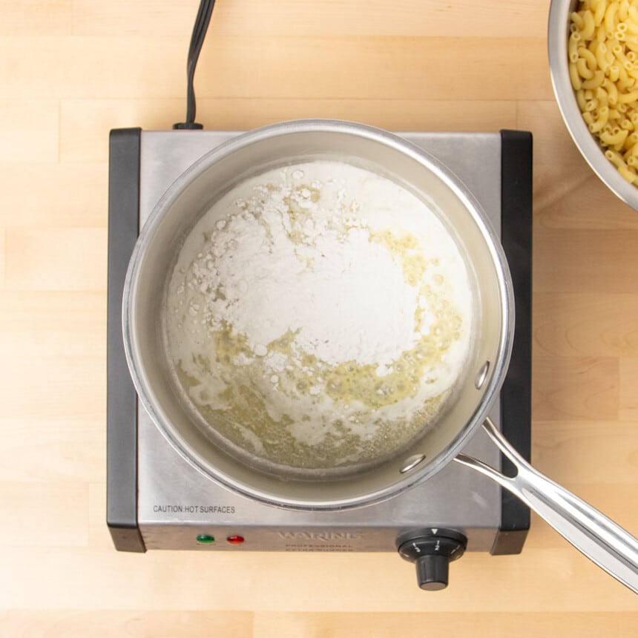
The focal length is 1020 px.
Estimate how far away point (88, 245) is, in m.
0.729
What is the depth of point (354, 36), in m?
0.733
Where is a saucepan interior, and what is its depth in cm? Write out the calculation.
Pixel: (165, 260)
Edge pixels: (135, 251), (503, 375)
Apparent span = √((503 − 135)² + (375 − 251)²) = 388 px
True span ≈ 22.9 cm
Depth = focal length × true span / apparent span = 1020 × 22.9 / 388 = 60.2 cm
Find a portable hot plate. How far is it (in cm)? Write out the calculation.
Pixel: (255, 525)
Edge pixels: (110, 429), (530, 354)
Apparent span = √((530 − 110)² + (429 − 354)²) = 427 px
True span ≈ 27.7 cm
Depth = focal length × true span / apparent span = 1020 × 27.7 / 427 = 66.2 cm
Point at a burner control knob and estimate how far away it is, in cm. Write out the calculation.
Pixel: (432, 554)
Edge pixels: (410, 561), (467, 538)
Apparent span = √((467 − 410)² + (561 − 538)²) = 61 px
True span ≈ 3.9 cm
Depth = focal length × true span / apparent span = 1020 × 3.9 / 61 = 65.2 cm
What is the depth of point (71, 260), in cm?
73.0
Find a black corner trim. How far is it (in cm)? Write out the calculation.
Pixel: (115, 342)
Edge pixels: (121, 128), (121, 550)
Apparent span = 550 − 128 = 422 px
True span ≈ 27.5 cm
Depth = focal length × true span / apparent span = 1020 × 27.5 / 422 = 66.5 cm
